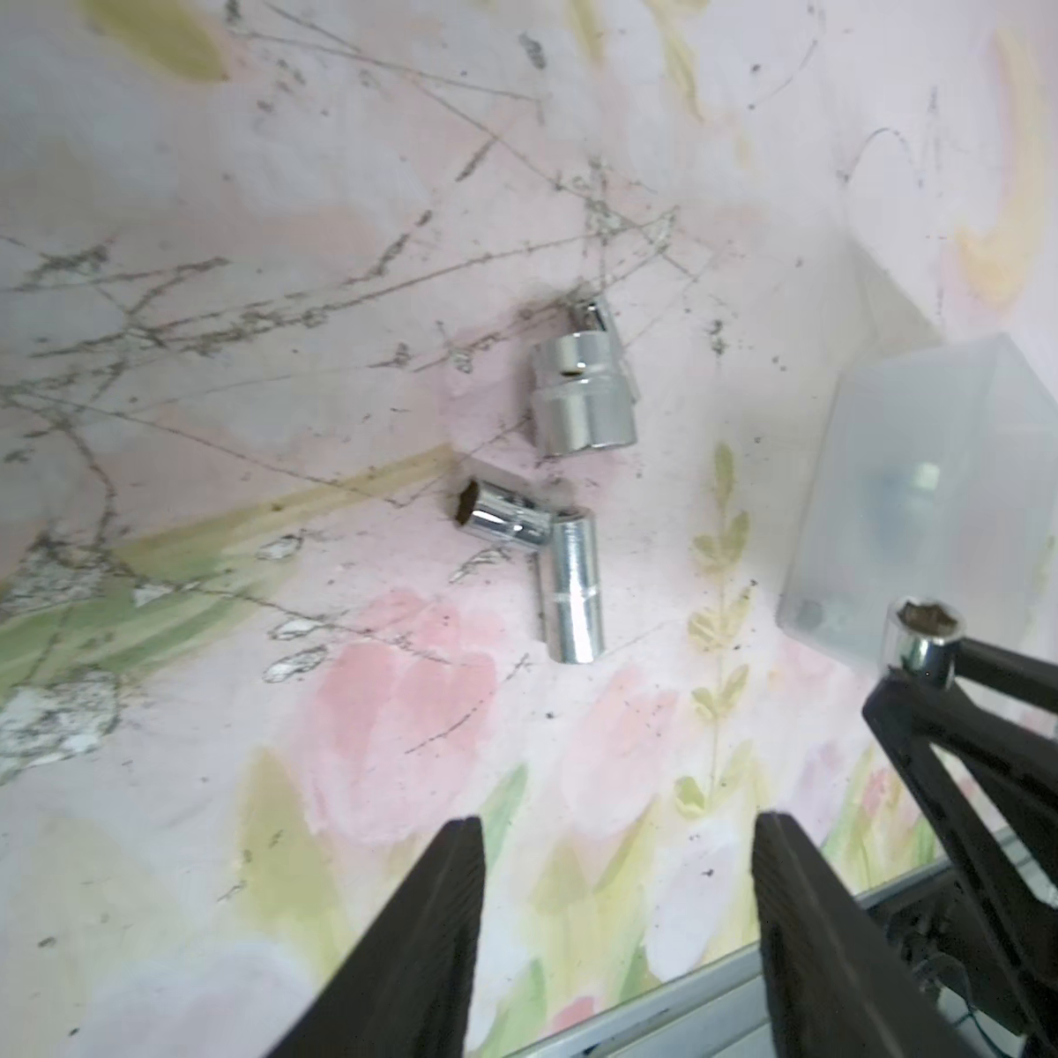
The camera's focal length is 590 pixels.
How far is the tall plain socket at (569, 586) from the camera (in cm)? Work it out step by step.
True size ≈ 4.8 cm
Edge pixels: (563, 512), (576, 663)
Size in the image = √((576 − 563)² + (663 − 512)²) = 152 px
Depth = focal length × true size / size in the image = 590 × 4.8 / 152 = 18.6 cm
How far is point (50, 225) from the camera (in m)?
0.121
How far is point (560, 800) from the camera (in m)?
0.221
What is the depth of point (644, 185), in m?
0.210
